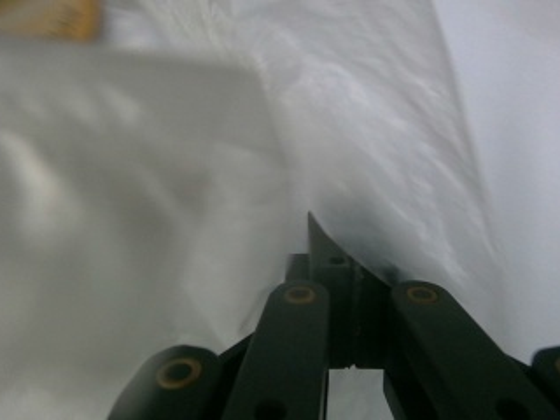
**Which of these two is further from the camera: the spot at (286, 322), the spot at (492, 42)? Reply in plain English.**
In this photo, of the spot at (286, 322) and the spot at (492, 42), the more distant one is the spot at (492, 42).

**Let me know the depth of the spot at (377, 282). Reply in plain English.**
Measured from the camera, the spot at (377, 282) is 8.0 centimeters away.

**How far back from the lens is the spot at (501, 25)? Reply in plain English.**
Seen from the camera, the spot at (501, 25) lies at a depth of 13.8 centimeters.

**Give the depth of the spot at (347, 349) relative to the camera. Reply in plain English.**
The distance from the camera to the spot at (347, 349) is 8.0 centimeters.

**Please report the distance between the lens and the spot at (552, 111). Reply in plain English.**
Looking through the camera, the spot at (552, 111) is about 13.2 centimeters away.

**Please report the distance between the lens and the spot at (324, 291). Reply in plain English.**
The spot at (324, 291) sits 7.3 centimeters from the camera.

**What distance separates the spot at (286, 322) from the spot at (492, 42)? Reply in plain English.**
The real-world distance between the spot at (286, 322) and the spot at (492, 42) is approximately 13.4 centimeters.

**Please compute the straight-line distance between the spot at (347, 349) and the spot at (501, 25). Reply in plain English.**
In the real scene, the spot at (347, 349) and the spot at (501, 25) are separated by 13.5 centimeters, point to point.

